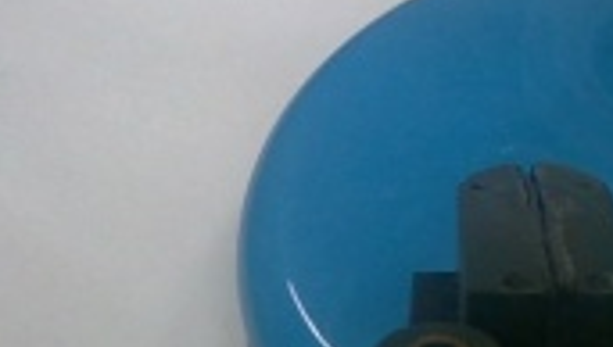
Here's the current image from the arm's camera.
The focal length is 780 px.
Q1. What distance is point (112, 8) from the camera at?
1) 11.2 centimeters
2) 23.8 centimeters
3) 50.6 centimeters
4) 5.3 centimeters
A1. 2

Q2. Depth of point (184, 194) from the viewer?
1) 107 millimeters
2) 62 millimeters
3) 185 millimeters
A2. 3

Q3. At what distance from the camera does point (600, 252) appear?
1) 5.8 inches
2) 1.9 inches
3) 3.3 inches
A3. 3

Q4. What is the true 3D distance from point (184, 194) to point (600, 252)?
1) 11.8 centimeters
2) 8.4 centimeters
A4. 1

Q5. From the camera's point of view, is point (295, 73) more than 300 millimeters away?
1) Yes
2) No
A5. 2

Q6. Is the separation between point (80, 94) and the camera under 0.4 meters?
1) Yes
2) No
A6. 1

